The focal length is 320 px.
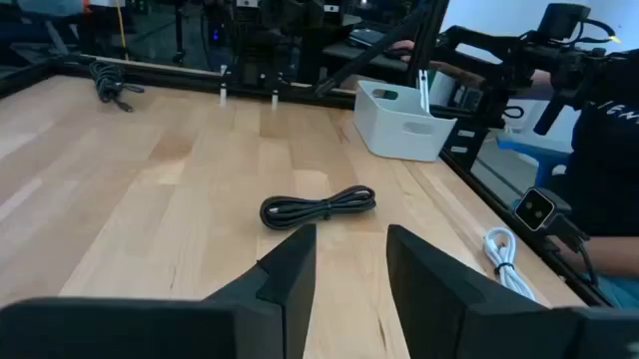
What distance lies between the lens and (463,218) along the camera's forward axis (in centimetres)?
42.8

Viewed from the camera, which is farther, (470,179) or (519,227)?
(470,179)

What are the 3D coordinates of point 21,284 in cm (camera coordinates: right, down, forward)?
(-22.3, 7.5, 23.8)

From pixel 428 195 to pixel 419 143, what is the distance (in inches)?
4.42

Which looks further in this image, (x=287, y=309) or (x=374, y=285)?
(x=374, y=285)

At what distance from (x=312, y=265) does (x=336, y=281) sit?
21.9cm

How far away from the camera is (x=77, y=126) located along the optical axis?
0.453 m

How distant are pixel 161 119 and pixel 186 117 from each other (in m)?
0.041

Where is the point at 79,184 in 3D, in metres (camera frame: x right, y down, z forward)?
(-0.263, 0.002, 0.346)

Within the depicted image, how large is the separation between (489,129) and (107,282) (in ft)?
2.787

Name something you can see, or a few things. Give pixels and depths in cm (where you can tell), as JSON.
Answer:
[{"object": "pale bin", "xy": [400, 119], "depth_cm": 50.4}, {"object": "dark shirt", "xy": [609, 130]}]

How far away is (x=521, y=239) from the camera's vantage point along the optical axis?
40.8cm

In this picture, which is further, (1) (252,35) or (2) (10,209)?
(1) (252,35)

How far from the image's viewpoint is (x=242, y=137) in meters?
0.521

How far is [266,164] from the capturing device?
45.9 centimetres

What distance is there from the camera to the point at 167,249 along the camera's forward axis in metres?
0.292

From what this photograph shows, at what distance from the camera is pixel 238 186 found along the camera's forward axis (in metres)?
0.397

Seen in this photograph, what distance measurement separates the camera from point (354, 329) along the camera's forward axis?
257 millimetres
